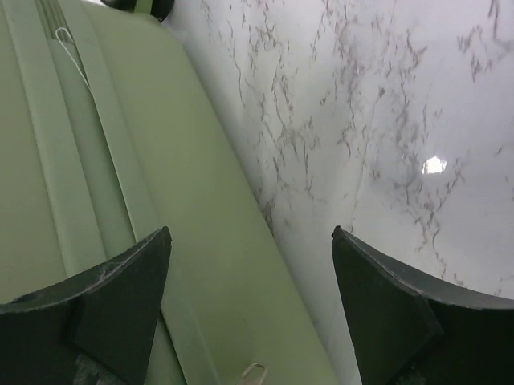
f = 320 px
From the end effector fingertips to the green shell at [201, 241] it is 3.9 cm.
